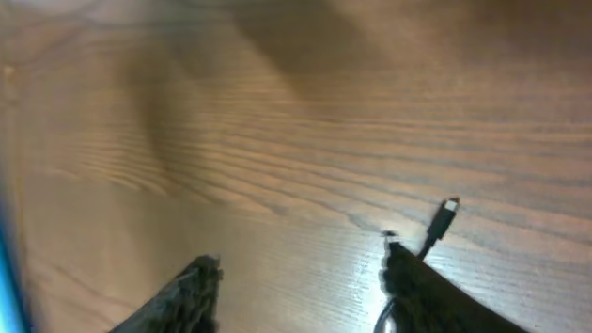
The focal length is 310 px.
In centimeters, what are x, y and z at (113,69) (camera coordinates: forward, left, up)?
(42.9, 26.2, 13.9)

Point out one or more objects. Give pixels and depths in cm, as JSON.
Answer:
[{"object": "charger", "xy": [444, 214], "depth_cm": 22.4}, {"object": "counter", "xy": [303, 137], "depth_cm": 28.0}]

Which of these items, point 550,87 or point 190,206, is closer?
point 550,87

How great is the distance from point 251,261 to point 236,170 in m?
0.099

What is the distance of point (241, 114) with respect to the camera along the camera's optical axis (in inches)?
12.42

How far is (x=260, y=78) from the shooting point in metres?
0.299

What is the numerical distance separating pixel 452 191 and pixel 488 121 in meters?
0.053

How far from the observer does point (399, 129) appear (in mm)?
236

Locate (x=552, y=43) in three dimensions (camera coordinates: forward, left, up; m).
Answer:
(0.186, -0.156, 0.075)

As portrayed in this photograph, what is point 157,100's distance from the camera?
38.4 centimetres

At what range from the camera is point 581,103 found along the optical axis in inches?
7.16

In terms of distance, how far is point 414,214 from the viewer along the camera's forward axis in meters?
0.236

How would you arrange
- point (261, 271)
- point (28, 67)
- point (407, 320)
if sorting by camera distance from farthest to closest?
point (28, 67) → point (261, 271) → point (407, 320)

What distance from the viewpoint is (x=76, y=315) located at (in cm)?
56.4

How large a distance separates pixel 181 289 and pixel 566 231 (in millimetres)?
229

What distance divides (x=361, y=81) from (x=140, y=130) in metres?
0.309

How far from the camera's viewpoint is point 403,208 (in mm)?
240

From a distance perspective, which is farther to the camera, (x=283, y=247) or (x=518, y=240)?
(x=283, y=247)
